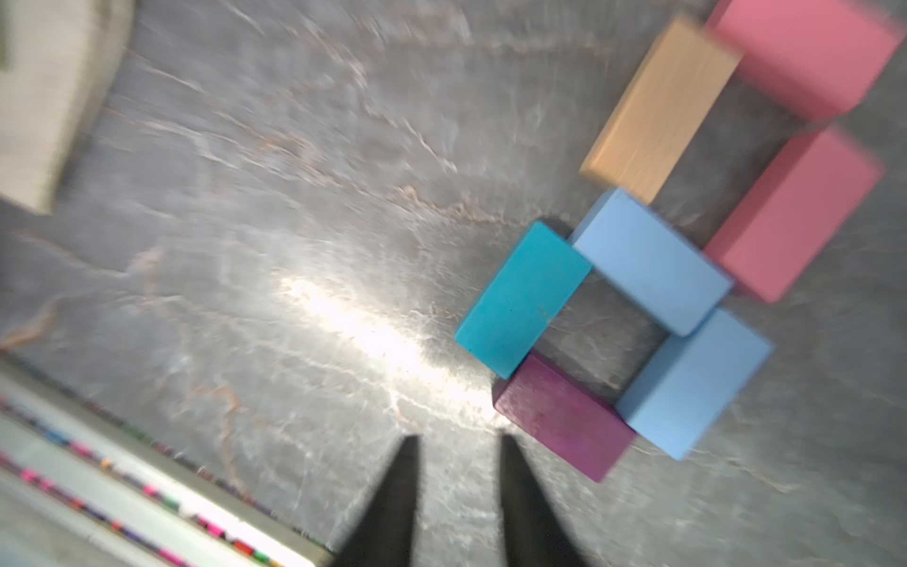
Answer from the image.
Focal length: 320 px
To line the hand up with the pink block at [805, 55], how far left or right, and how far up or down? (in centimeters) right 13.0, up 10.4
to point at the teal block at [523, 298] how must the gripper move in left right and up down
(in centimeters) right 2.8, up 2.0
To aim the TCP right at the tan block at [660, 107], is that up or down in the image? up
The purple block at [563, 416] left of the gripper? No
